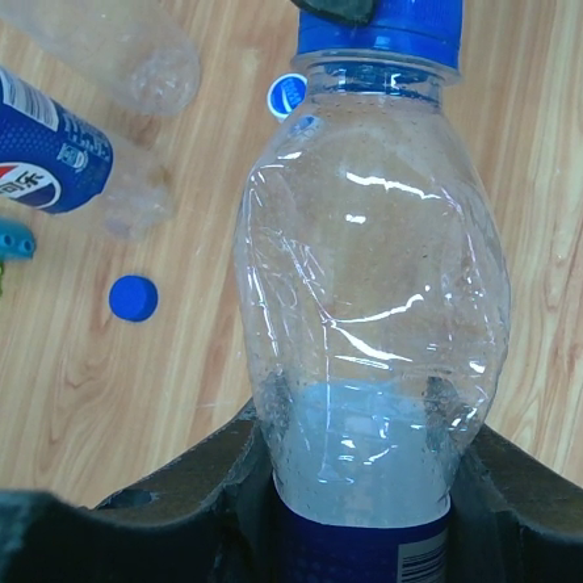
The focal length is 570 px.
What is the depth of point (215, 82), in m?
0.38
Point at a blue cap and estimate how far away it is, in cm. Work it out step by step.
Position in the image: (134, 296)
Edges: (109, 293), (157, 303)
Span in the image = sqrt((157 - 109)^2 + (303 - 293)^2) = 49 px
Actual span ≈ 3.2 cm
Depth = focal length * actual span / span in the image = 570 * 3.2 / 49 = 37.2 cm
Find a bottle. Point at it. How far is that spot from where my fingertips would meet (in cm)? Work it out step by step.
Where the fingertips would meet: pixel (362, 387), depth ≈ 14.9 cm
Bottle: pixel (374, 289), depth ≈ 9.2 cm
Forward = object depth - fingertip depth = 9.2 - 14.9 = -5.7 cm
Right of the fingertips ≈ 0.3 cm
Down from the fingertips ≈ -2.2 cm
Distance = sqrt(forward^2 + right^2 + down^2) = sqrt((-5.7)^2 + 0.3^2 + (-2.2)^2) = 6.1 cm
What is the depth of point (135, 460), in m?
0.36
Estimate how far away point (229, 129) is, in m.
0.37
